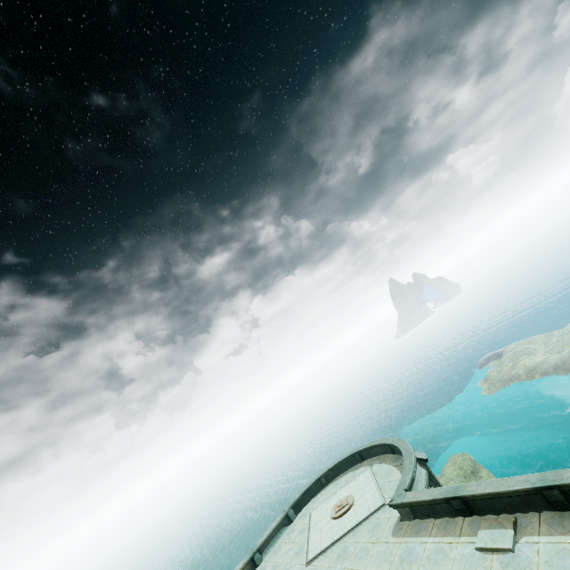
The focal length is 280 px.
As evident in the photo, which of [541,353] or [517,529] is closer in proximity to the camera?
[517,529]

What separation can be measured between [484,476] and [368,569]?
61.2 feet

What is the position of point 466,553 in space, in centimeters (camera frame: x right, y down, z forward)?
(672, 995, 1056)

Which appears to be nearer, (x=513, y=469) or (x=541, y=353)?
(x=513, y=469)

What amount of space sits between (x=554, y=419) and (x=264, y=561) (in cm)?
3666

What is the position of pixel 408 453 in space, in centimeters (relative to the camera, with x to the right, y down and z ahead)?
(775, 1060, 1791)

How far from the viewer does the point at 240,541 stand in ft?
258

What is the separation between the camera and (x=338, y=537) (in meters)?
16.3

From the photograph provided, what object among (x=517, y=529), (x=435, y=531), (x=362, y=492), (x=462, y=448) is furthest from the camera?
(x=462, y=448)

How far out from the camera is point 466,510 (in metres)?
11.9

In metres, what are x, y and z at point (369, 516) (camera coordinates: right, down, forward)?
(4.84, 13.29, 16.39)

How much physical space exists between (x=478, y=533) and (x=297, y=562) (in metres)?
11.5

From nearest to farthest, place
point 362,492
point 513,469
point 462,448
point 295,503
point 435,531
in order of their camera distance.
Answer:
point 435,531 < point 362,492 < point 295,503 < point 513,469 < point 462,448

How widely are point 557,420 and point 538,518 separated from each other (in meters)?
34.3

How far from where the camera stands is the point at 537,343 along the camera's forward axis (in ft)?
149

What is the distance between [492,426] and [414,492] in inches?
1394

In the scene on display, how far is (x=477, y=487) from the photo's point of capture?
1173 cm

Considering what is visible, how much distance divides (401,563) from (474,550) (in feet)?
10.8

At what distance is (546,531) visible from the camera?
30.9 ft

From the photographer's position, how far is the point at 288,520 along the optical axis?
22266 millimetres

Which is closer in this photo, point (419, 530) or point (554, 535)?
point (554, 535)

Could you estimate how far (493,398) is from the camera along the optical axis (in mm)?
42500

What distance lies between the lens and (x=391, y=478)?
18.5m
